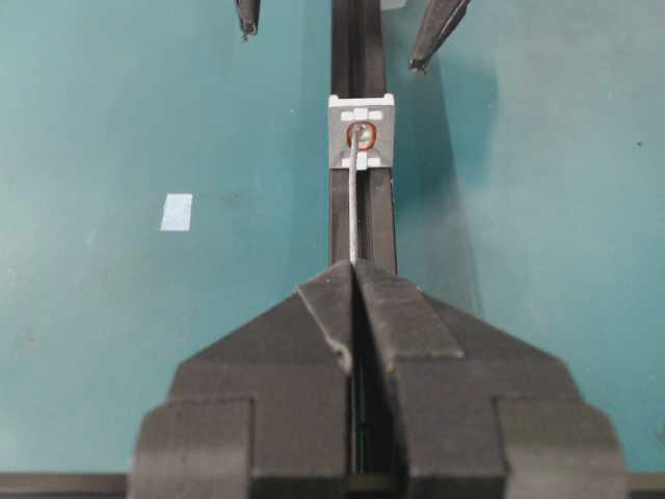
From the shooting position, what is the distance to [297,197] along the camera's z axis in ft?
0.84

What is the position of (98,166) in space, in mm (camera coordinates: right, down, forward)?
(-91, -37, 268)

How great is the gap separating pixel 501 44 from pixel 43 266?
0.21 meters

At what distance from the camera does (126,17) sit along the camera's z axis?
1.063 feet

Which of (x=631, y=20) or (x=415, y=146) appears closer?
(x=415, y=146)

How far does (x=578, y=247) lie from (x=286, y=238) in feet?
0.34

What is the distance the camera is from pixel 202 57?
30.4cm

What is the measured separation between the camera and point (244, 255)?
241mm

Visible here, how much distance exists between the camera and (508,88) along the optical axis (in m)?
0.29

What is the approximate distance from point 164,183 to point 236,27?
0.10 metres

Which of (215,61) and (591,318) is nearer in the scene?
(591,318)

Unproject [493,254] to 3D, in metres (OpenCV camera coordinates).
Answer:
(0.058, -0.002, 0.238)

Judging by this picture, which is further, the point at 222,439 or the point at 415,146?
the point at 415,146

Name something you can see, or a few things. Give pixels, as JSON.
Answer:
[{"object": "thin pale wire", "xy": [352, 208]}]

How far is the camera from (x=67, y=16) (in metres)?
0.33

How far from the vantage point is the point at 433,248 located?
0.789 ft

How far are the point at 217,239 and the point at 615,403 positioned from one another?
143 millimetres

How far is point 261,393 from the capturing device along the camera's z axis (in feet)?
0.25
